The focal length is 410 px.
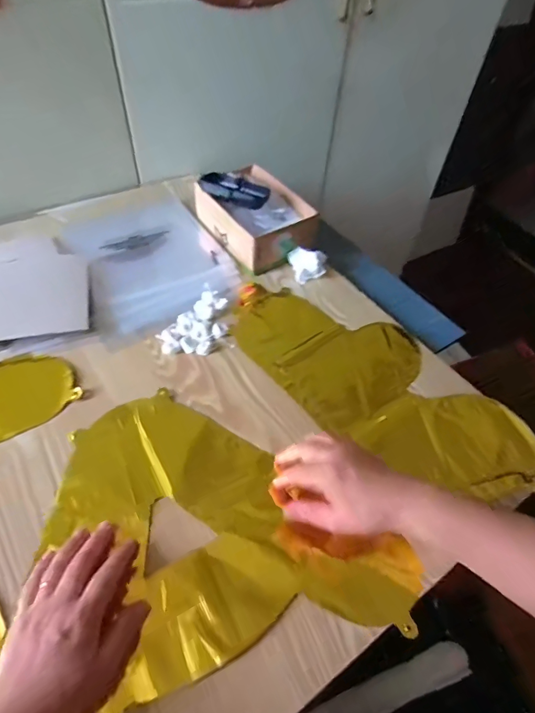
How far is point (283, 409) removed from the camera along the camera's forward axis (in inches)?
19.86

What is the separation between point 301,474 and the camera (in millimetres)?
398

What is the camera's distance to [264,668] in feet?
1.097

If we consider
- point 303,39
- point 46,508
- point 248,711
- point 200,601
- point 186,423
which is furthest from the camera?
point 303,39

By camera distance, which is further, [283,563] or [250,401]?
[250,401]

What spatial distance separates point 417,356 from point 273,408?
21.8cm

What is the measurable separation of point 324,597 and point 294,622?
1.46 inches

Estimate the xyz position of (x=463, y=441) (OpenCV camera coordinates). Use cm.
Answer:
(23.3, 10.2, 48.1)

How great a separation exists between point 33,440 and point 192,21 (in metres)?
0.926

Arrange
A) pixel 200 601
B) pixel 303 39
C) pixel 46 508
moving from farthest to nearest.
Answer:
pixel 303 39, pixel 46 508, pixel 200 601

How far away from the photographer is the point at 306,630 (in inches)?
13.93

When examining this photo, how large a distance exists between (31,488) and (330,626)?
32.8 centimetres

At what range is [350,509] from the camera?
1.202 ft

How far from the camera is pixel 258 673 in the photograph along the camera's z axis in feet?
1.088

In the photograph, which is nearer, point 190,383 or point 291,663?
point 291,663

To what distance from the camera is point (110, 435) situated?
46.9 centimetres

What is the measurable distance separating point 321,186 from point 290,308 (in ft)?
2.202

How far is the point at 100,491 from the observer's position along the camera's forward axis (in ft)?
1.405

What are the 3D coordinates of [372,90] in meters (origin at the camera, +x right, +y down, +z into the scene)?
(0.243, -0.614, 0.989)

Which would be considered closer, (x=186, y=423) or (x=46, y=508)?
(x=46, y=508)

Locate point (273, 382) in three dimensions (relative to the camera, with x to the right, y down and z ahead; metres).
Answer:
(0.007, 0.035, 0.530)

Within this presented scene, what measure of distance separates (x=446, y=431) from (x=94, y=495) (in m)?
0.403

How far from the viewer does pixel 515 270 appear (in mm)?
1897
